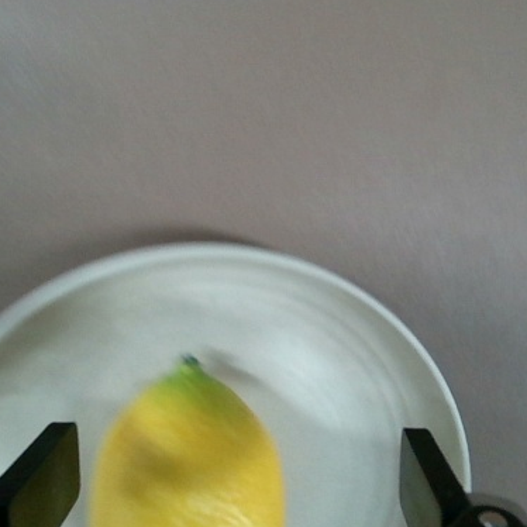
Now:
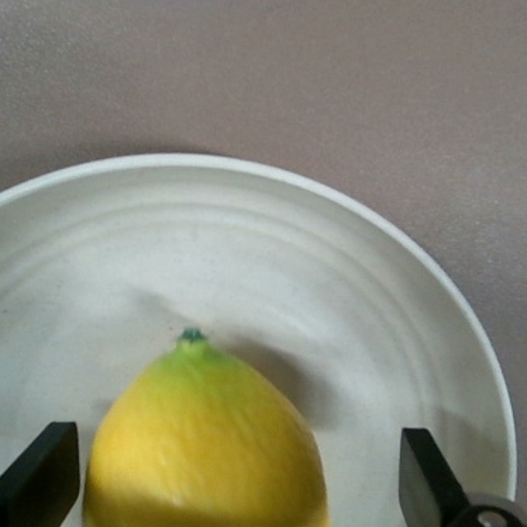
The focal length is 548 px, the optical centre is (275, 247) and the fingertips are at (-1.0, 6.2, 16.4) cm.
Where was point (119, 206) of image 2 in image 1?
[144, 282]
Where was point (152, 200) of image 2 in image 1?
[174, 278]
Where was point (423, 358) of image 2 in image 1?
[390, 385]
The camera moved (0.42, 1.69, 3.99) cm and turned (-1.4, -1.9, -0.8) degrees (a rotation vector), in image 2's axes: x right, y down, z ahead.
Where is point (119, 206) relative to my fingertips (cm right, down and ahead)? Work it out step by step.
Same point in image 1: (144, 282)
Lens distortion: small
Corrected for the turn = (144, 282) rotated by (1.4, 1.9, 0.8) degrees = (163, 267)
Disparity in y = 267 - 206 = 61 px
Pixels from centre = 267 - 247 = 20 px
Depth = (focal length × move down - pixels from centre × move ahead) / disparity = (548 × 1.69 - 20 × 3.99) / 61 = (926.12 - 79.8) / 61 = 846.32 / 61 = 13.9 cm
Right of the camera = (x - centre x) × depth / focal length = (119 - 275) × 13.9 / 548 = -4.0 cm
Down from the camera = (y - centre y) × depth / focal length = (206 - 247) × 13.9 / 548 = -1.0 cm
From the fingertips = (right, down, depth) - fingertips = (-4.0, -1.0, 13.9) - (-1.0, 6.2, 16.4) = (-3.0, -7.2, -2.5) cm
Would closing now pinch that exact spot? no
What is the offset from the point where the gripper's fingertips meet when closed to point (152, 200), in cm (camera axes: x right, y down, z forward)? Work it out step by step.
Same point in image 1: (174, 278)
Lens distortion: small
Corrected for the turn = (174, 278) rotated by (1.4, 1.9, 0.8) degrees = (192, 263)
Disparity in y = 263 - 200 = 63 px
Pixels from centre = 263 - 247 = 16 px
Depth = (focal length × move down - pixels from centre × move ahead) / disparity = (548 × 1.69 - 16 × 3.99) / 63 = (926.12 - 63.84) / 63 = 862.28 / 63 = 13.7 cm
Right of the camera = (x - centre x) × depth / focal length = (152 - 275) × 13.7 / 548 = -3.1 cm
Down from the camera = (y - centre y) × depth / focal length = (200 - 247) × 13.7 / 548 = -1.2 cm
From the fingertips = (right, down, depth) - fingertips = (-3.1, -1.2, 13.7) - (-1.0, 6.2, 16.4) = (-2.1, -7.4, -2.7) cm
Would closing now pinch that exact spot? no
